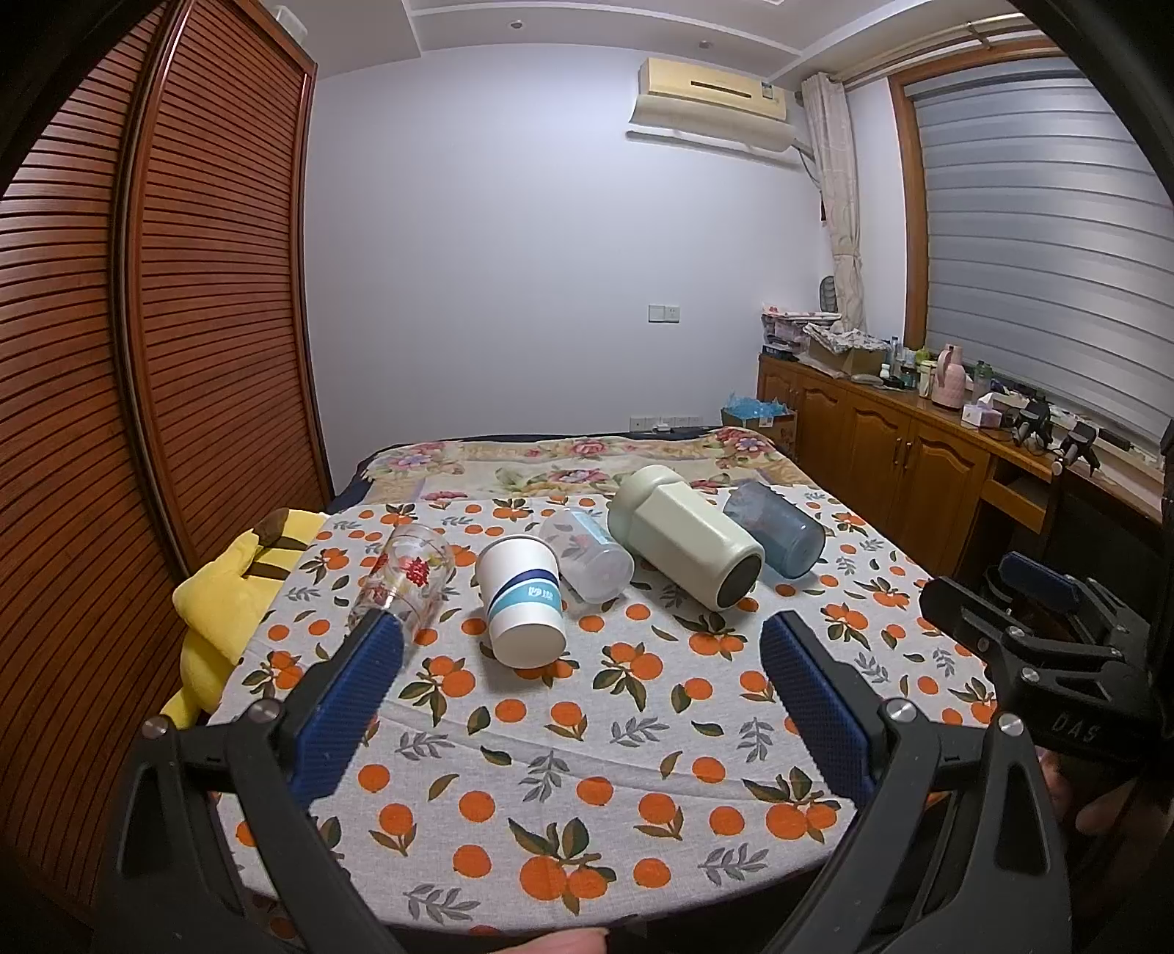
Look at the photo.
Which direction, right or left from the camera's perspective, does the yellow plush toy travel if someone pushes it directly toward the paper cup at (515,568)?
right
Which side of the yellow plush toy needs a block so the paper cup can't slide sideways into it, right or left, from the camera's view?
right
